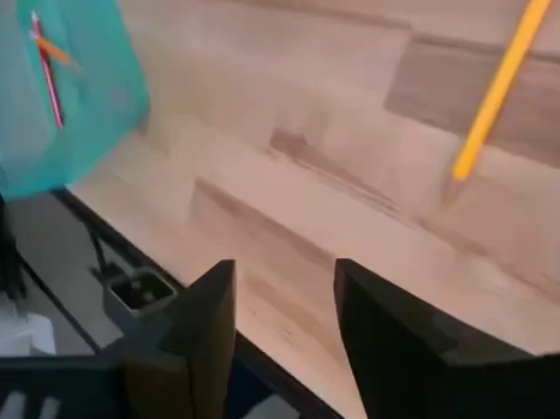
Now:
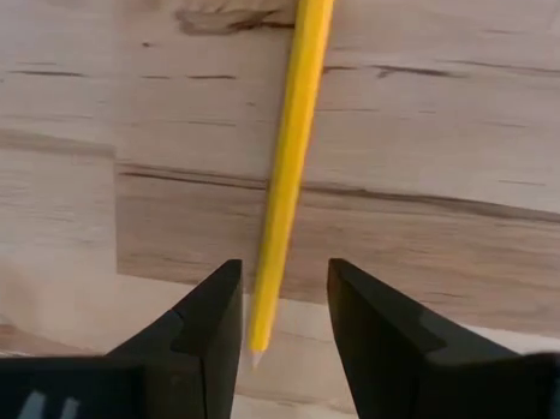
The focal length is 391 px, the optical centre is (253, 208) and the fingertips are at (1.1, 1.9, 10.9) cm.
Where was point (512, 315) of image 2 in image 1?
out of view
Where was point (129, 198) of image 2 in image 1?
[411, 58]
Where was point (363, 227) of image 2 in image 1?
out of view
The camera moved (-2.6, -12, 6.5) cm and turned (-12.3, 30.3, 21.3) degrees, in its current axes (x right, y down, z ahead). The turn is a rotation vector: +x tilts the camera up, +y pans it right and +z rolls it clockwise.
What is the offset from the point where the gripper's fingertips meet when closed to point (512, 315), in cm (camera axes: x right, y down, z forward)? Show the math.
Match in image 1: out of view, so can't triangulate
Estimated depth ≈ 13.0 cm
Right of the camera = (x − centre x) × depth / focal length = (512 − 253) × 13.0 / 391 = 8.6 cm
Down from the camera = (y − centre y) × depth / focal length = (315 − 208) × 13.0 / 391 = 3.6 cm
From the fingertips = (right, down, depth) − fingertips = (8.6, 3.6, 13.0) − (1.1, 1.9, 10.9) = (7.5, 1.7, 2.1) cm
If I closed now, would that point be between the fingertips? no
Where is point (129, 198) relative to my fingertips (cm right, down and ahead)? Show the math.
Match in image 1: (411, 58)
Lens distortion: small
Without the rotation = (411, 58) rotated by (12.3, -30.3, -21.3) degrees = (118, -55)
Parallax in y = -55 − 198 = -253 px
Pixels from centre = -55 − 208 = -263 px
Depth = (focal length × move down − pixels from centre × move ahead) / parallax = (391 × (-12) − (-263) × 6.5) / (-253) = (-4692 − (-1709.5)) / (-253) = -2982.5 / (-253) = 11.8 cm
Right of the camera = (x − centre x) × depth / focal length = (129 − 253) × 11.8 / 391 = -3.7 cm
Down from the camera = (y − centre y) × depth / focal length = (198 − 208) × 11.8 / 391 = -0.3 cm
From the fingertips = (right, down, depth) − fingertips = (-3.7, -0.3, 11.8) − (1.1, 1.9, 10.9) = (-4.8, -2.2, 0.9) cm
If I closed now, would that point be between the fingertips? no
